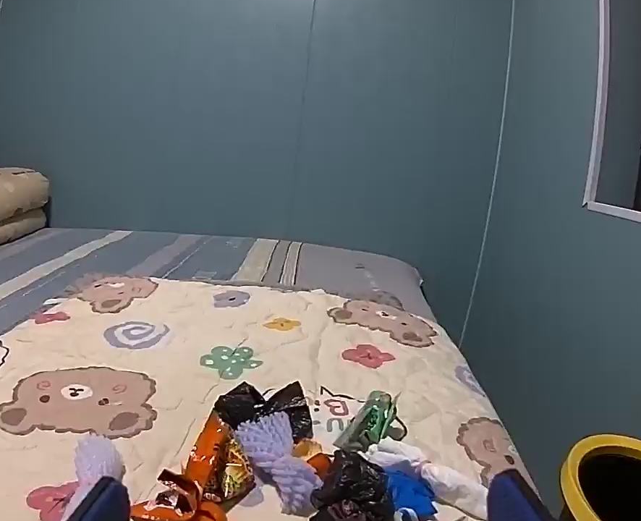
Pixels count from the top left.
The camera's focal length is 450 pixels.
How far does the camera sit from the bed at 176,268?
[A] 5ft
[B] 9ft
[C] 2ft
[D] 1ft
[A] 5ft

How far does the black plastic bag at 350,497 lie from the point of view of this shot?
[A] 5ft
[B] 10ft
[C] 2ft
[D] 1ft
[D] 1ft

How far into the scene is the spot at 196,113, counting from the camera?
[A] 6ft
[B] 2ft
[C] 3ft
[A] 6ft

The green packet at 367,417 or the orange foil wrapper at 221,456: which one is farther away from the camera?
[A] the orange foil wrapper
[B] the green packet
[B] the green packet

